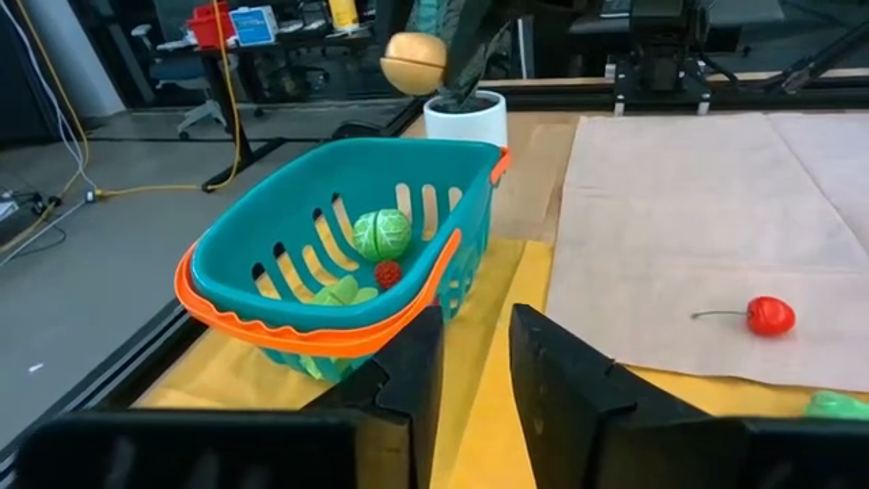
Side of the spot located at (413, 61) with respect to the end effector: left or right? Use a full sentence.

Relative to the end effector, the spot located at (413, 61) falls on the left.

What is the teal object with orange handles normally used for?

Carrying or holding items

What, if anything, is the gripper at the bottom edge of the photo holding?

The gripper at the bottom edge is not holding anything.

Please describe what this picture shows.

The picture shows a robot workspace where a teal basket containing toy produce sits on a table beside a pale cloth with a red cherry-like object on it, with black gripper fingers in the foreground and an office area behind.

